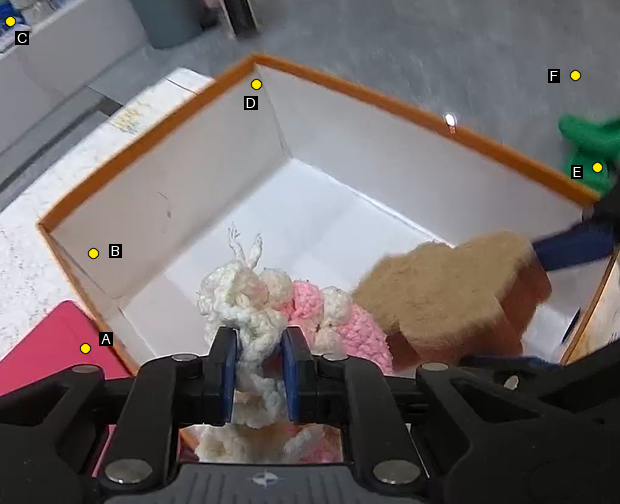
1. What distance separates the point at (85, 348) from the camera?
approx. 7.2 inches
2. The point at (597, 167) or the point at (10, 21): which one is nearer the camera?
the point at (597, 167)
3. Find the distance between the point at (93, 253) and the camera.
approx. 11.9 inches
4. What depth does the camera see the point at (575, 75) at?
approx. 38.6 inches
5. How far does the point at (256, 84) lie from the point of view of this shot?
approx. 13.1 inches
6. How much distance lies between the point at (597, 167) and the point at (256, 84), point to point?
approx. 28.9 inches
